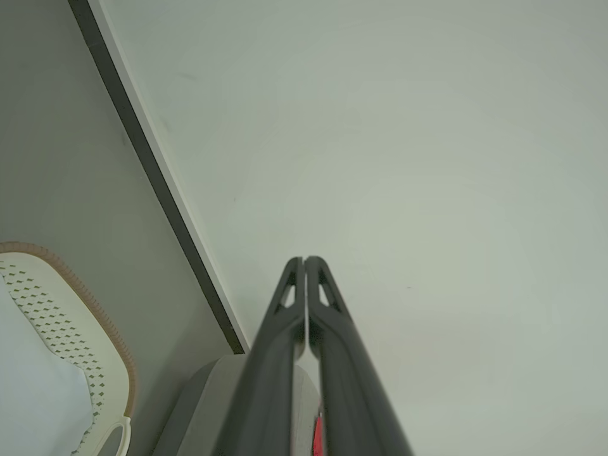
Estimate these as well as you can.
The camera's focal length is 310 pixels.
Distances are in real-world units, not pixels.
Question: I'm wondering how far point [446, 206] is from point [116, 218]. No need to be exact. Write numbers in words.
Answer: seventy-three centimetres

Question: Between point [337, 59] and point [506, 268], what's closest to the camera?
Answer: point [337, 59]

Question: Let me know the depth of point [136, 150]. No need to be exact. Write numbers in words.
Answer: seventy-two centimetres

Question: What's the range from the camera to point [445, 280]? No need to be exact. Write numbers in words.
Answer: eighty-one centimetres

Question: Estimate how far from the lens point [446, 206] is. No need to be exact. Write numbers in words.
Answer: seventy-two centimetres

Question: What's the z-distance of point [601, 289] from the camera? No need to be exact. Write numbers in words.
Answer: seventy-six centimetres

